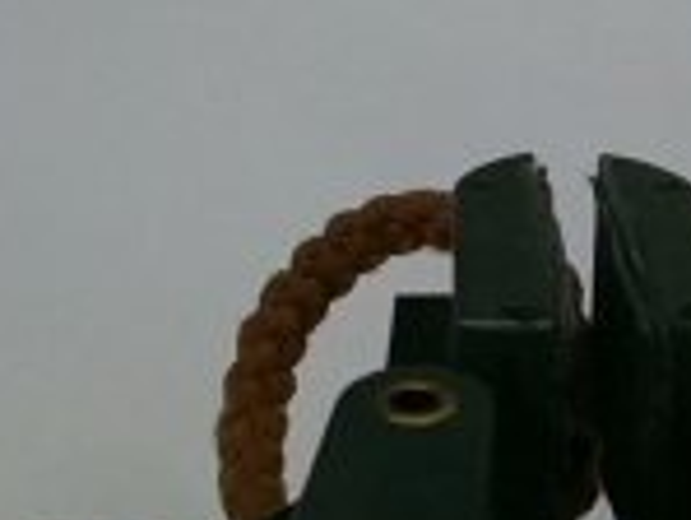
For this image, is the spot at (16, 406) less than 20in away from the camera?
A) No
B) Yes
B) Yes
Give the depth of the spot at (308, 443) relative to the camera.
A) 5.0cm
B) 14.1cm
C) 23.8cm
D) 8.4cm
C) 23.8cm
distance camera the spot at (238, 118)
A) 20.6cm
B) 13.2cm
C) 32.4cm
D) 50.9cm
C) 32.4cm
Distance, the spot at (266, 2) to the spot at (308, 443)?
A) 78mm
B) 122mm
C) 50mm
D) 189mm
D) 189mm
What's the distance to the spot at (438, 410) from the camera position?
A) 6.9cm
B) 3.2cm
A) 6.9cm
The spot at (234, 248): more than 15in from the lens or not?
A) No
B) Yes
A) No
